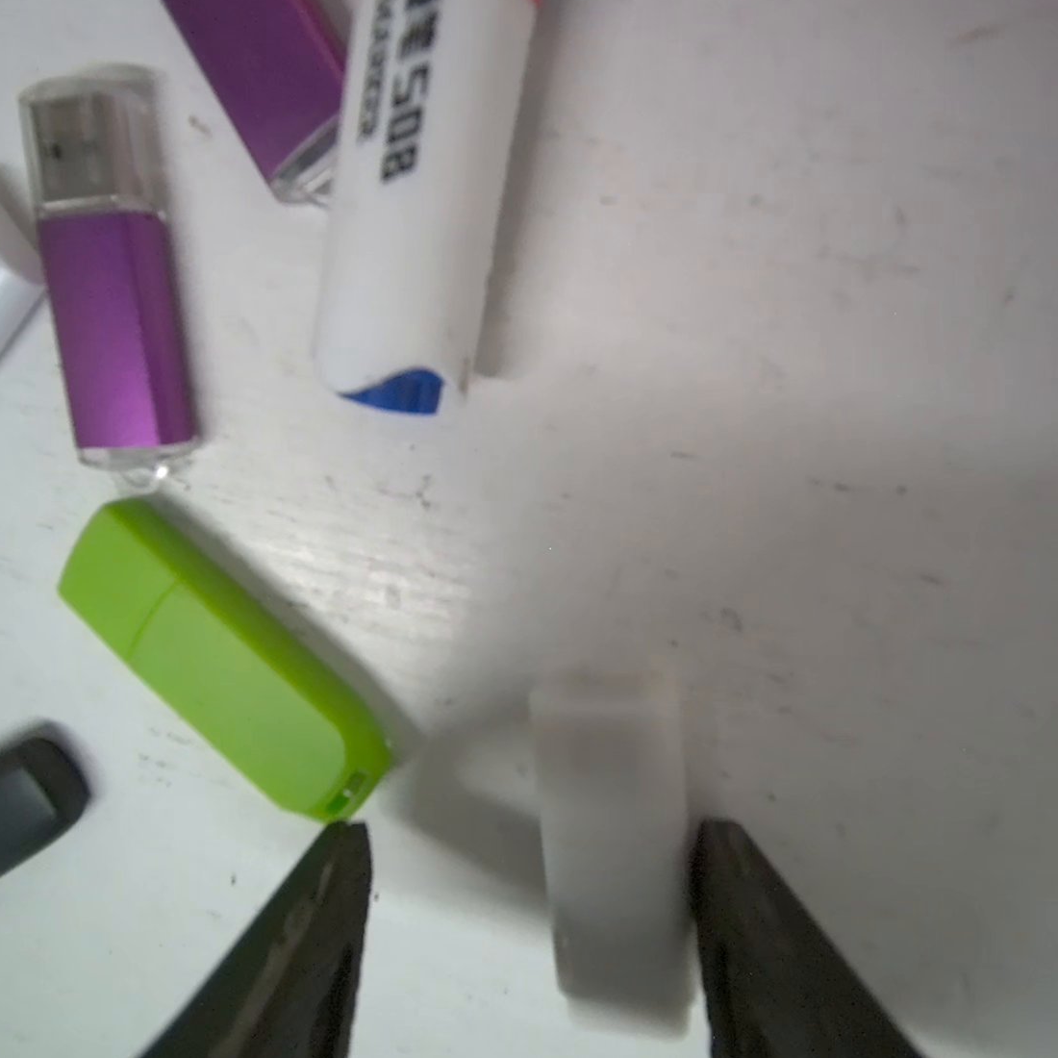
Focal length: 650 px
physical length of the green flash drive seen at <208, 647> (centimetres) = 5.7
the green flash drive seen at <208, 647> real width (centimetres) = 2.1
